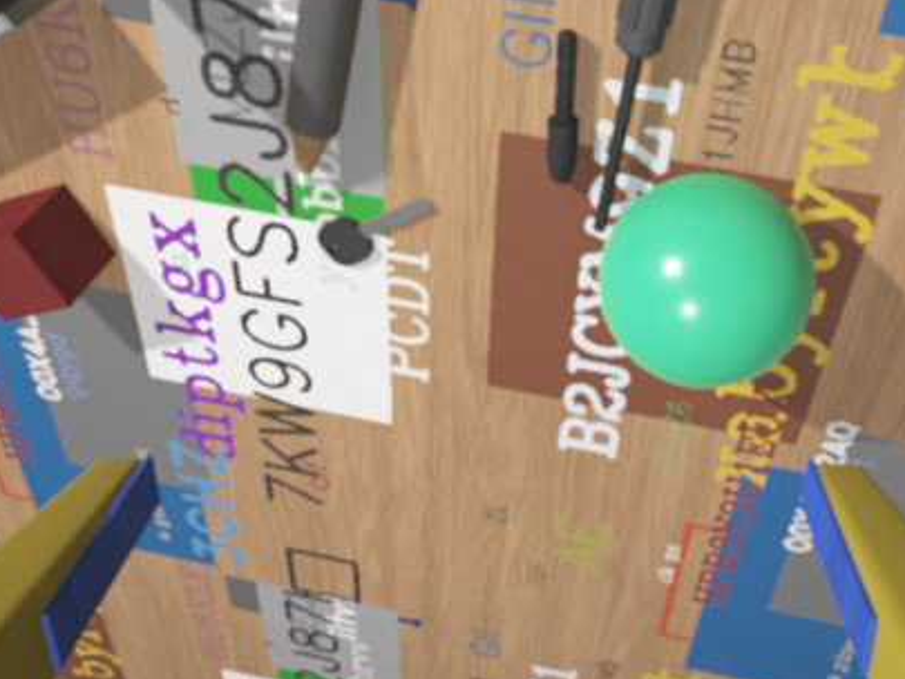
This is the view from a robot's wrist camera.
Q: fingertip offset to the plug in gripper frame? Answer in a sentence. Expressed in the hand's own frame, the displacement to the plug is 0.5 in to the right, 0.2 in up and 7.6 in forward.
How far must the end effector travel sideways and vertically to aim directly at the marker? Answer in a sentence. The horizontal and vertical correction to target the marker is 2.3 in to the left and 1.1 in up.
The block at <32, 253> vs the key, closer to tool tip? Answer in a sentence. Between the block at <32, 253> and the key, the end effector is closest to the key.
